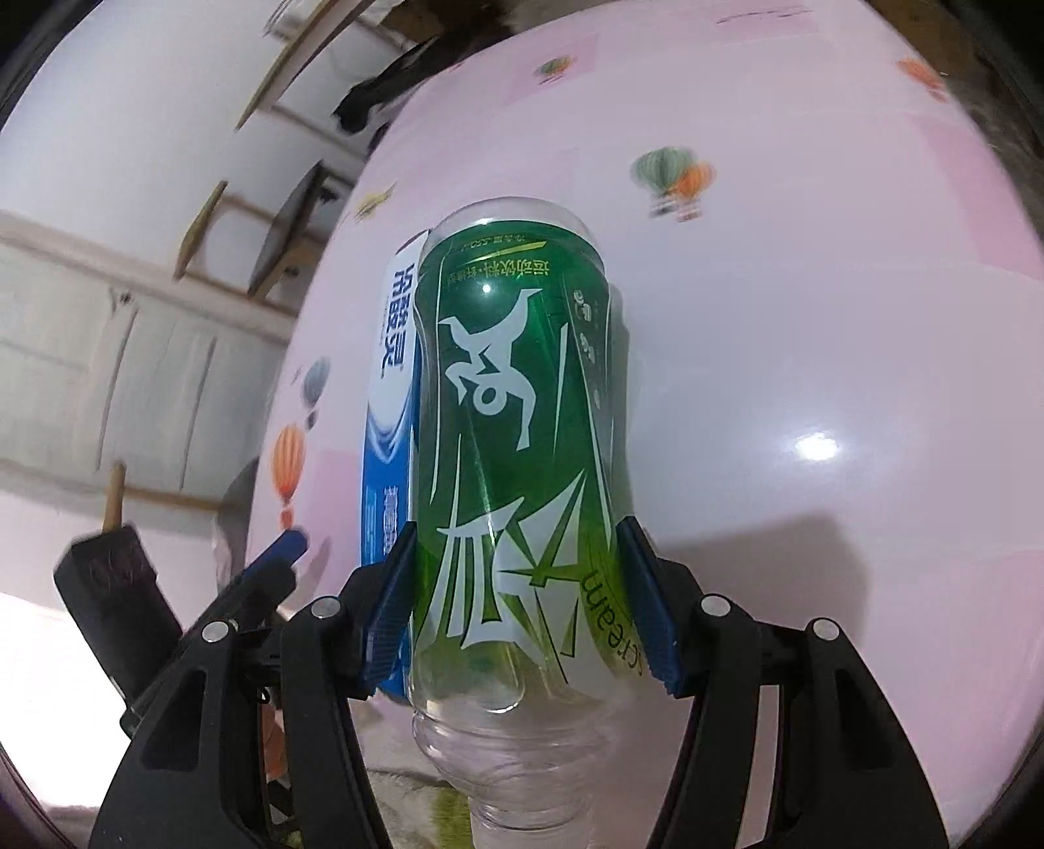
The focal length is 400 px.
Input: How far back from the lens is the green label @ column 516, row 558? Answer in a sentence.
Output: Seen from the camera, the green label @ column 516, row 558 lies at a depth of 8.8 centimeters.
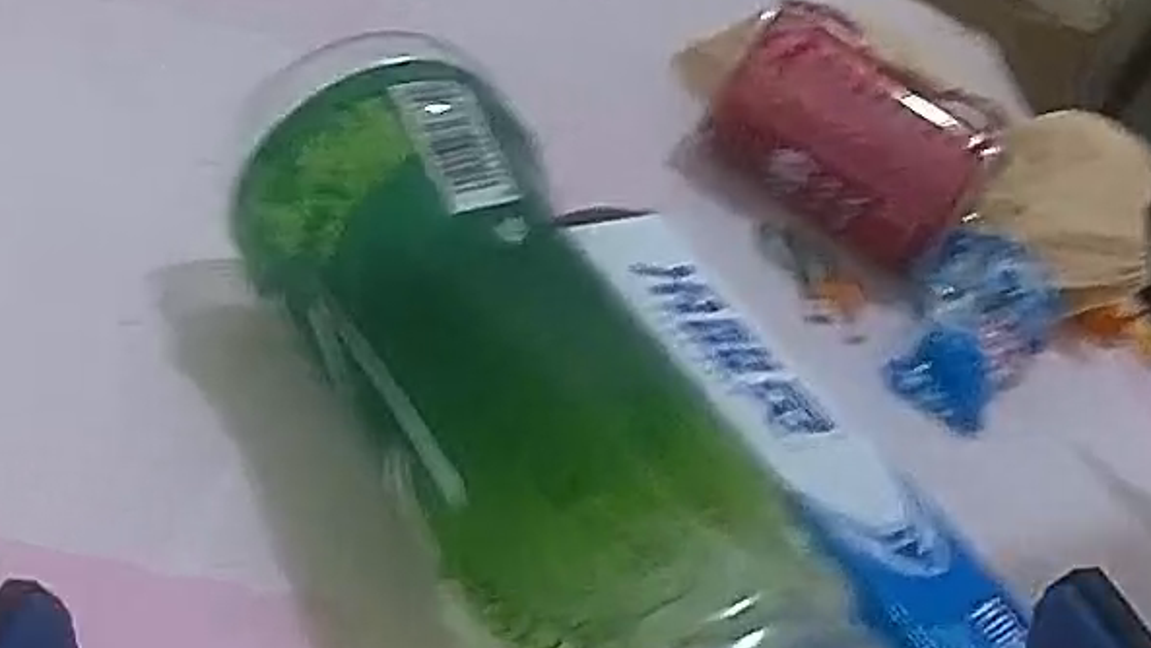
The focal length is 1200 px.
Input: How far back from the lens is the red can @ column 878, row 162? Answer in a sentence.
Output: Seen from the camera, the red can @ column 878, row 162 lies at a depth of 37.4 centimeters.
